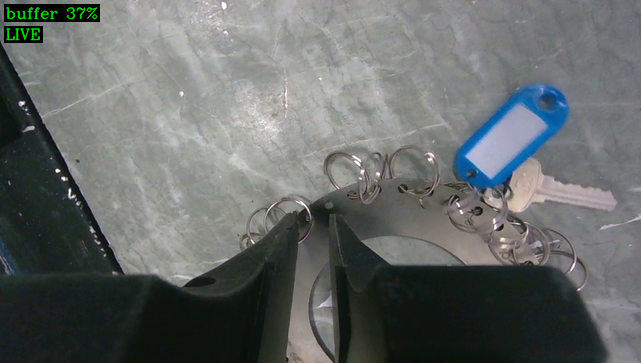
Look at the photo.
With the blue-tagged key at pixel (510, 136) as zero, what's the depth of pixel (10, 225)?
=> about 58 millimetres
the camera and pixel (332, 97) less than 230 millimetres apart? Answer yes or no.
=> yes
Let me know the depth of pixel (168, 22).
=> about 149 millimetres
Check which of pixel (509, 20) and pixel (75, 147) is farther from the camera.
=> pixel (75, 147)
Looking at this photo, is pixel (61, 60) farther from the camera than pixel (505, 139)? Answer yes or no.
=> yes
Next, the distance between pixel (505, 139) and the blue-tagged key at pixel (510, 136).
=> about 2 millimetres
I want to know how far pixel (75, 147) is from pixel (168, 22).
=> about 85 millimetres
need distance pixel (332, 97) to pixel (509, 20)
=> about 76 millimetres
